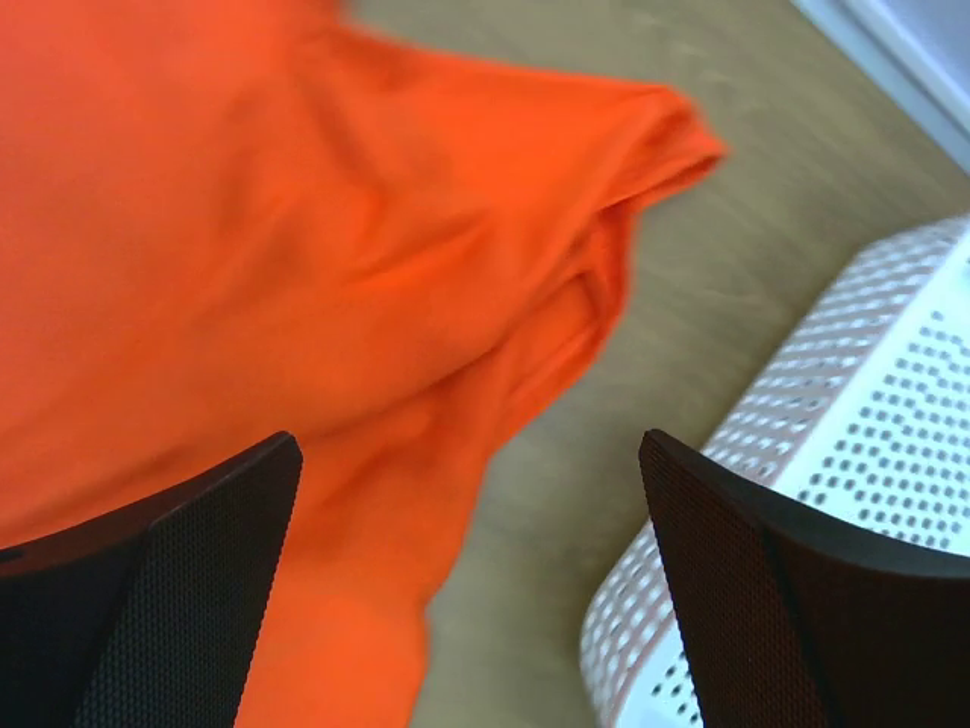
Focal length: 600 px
The fabric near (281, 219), left or right of the fingertips, and how much?
a. 8 cm to the right
b. 8 cm to the left
b
How much more must the gripper move forward for its fingers to be level with the fabric?
a. 12 cm
b. 21 cm
a
